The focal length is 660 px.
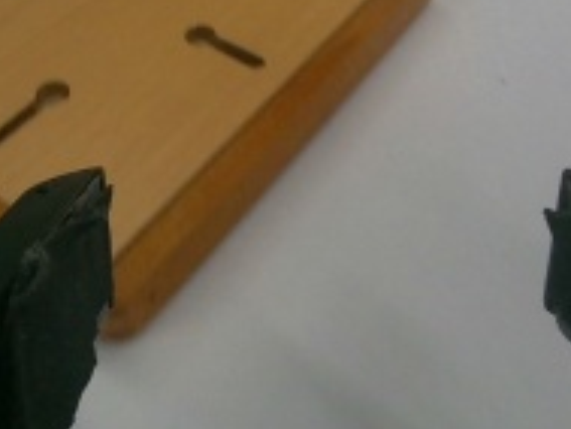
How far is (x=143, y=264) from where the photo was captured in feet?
0.52

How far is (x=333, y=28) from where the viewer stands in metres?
0.20

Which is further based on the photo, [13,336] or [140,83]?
[140,83]

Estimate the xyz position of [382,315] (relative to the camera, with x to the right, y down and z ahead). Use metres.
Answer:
(0.025, 0.026, 0.170)

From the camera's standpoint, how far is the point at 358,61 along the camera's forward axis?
0.686 ft

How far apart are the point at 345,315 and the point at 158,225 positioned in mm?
53

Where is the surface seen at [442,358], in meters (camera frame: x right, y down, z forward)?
(0.038, 0.035, 0.164)

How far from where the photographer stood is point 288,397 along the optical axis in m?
0.16

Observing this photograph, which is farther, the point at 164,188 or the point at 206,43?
the point at 206,43

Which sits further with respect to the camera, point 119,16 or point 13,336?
point 119,16

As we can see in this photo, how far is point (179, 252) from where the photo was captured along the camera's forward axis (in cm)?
16.6

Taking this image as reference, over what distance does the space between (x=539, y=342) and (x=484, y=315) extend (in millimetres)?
14

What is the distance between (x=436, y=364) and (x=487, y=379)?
1.2cm

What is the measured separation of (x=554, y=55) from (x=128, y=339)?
0.17 meters

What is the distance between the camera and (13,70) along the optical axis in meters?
0.19

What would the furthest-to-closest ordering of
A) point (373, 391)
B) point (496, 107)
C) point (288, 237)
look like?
point (496, 107)
point (288, 237)
point (373, 391)

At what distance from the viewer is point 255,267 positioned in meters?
0.18

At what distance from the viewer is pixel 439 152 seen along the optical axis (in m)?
0.20

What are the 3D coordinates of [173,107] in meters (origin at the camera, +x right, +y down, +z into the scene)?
(-0.031, -0.030, 0.183)

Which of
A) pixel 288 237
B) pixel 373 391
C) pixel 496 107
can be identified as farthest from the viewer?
pixel 496 107

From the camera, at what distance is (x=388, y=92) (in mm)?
215

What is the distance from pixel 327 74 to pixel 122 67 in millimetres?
61

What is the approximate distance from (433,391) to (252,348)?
0.147 ft
